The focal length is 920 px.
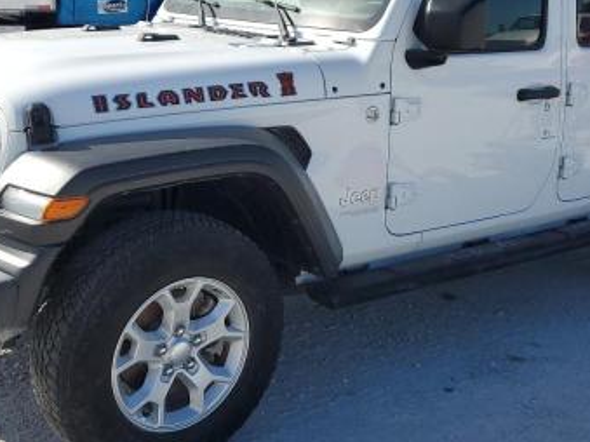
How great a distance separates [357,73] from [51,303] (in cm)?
139

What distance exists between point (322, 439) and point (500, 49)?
70.7 inches

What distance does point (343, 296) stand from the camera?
350 centimetres

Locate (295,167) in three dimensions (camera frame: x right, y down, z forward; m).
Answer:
(0.00, -0.19, 3.21)

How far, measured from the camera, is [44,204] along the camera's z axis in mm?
2643

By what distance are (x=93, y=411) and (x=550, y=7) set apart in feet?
8.75

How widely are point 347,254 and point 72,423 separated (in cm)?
125

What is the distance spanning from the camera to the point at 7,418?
11.3 ft

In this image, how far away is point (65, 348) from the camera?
9.16 ft

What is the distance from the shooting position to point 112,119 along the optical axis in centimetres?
292

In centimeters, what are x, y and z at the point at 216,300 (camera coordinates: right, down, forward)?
(-27, 27, 318)

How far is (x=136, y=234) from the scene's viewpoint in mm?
2907

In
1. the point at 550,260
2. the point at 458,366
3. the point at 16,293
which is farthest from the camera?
the point at 550,260

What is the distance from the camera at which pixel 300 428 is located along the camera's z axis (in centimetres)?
349

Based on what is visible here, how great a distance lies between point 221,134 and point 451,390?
1.56 metres

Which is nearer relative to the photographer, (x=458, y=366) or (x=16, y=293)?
(x=16, y=293)

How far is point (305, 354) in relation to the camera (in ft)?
13.5

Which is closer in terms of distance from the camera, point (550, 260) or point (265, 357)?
point (265, 357)

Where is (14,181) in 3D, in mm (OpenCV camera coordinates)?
(-841, -118, 2733)

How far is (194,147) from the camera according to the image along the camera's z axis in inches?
116

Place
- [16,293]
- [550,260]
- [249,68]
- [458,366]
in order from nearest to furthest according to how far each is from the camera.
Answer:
[16,293]
[249,68]
[458,366]
[550,260]

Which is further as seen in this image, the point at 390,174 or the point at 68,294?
the point at 390,174

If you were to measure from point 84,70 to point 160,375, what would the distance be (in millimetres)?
1050
